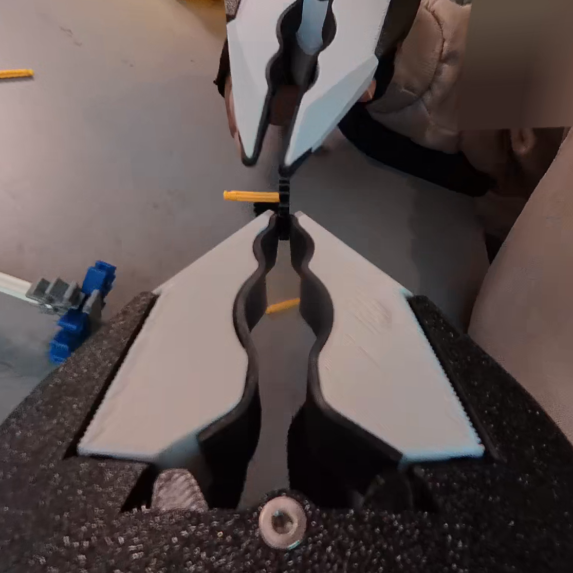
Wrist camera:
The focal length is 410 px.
[request] From the camera, how far is pixel (329,7)?
[reply] about 0.175 m
[request] how far the small black connector at (284,193) from the short yellow rod at (248,195)
[reply] about 0.021 m
[request] How far is it from pixel (314,439) over to pixel (12,157)?
[reply] about 0.198 m
